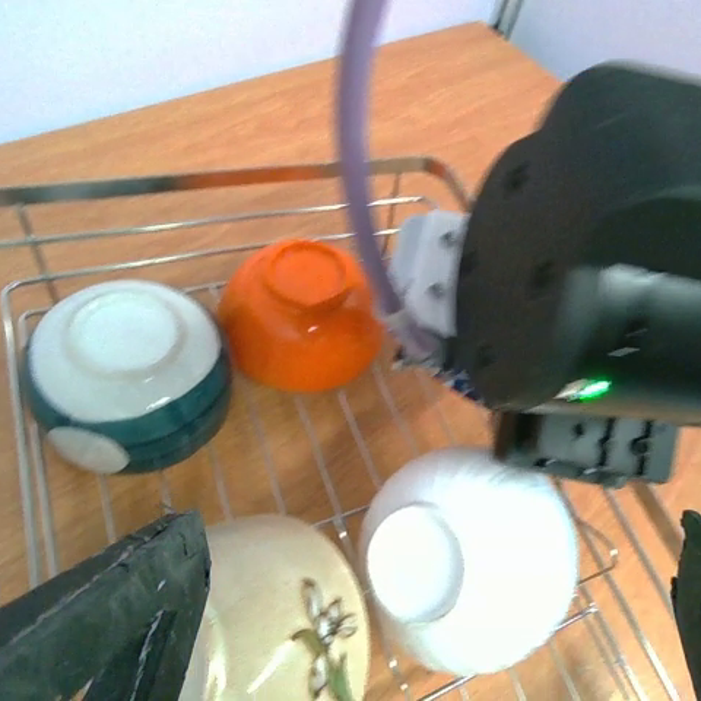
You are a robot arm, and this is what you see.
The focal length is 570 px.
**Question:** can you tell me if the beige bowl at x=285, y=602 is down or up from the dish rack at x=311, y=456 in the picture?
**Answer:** down

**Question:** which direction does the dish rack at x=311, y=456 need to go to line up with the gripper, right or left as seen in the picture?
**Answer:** right

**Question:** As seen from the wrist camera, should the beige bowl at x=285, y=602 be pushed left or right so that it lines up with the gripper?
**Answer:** right

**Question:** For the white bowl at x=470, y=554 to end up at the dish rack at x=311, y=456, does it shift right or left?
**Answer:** left

